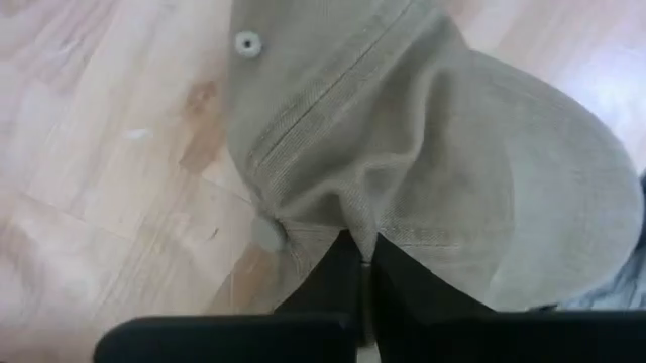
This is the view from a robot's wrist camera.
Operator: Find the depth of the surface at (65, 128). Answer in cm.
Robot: around 12.7 cm
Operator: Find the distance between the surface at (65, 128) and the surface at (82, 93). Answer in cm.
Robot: around 1.6 cm
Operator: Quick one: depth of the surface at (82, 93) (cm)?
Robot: around 12.5 cm
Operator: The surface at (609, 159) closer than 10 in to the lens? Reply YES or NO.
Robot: YES
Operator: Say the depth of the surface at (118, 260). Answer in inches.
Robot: around 5.8 in
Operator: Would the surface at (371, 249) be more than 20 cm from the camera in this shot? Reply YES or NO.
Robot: NO
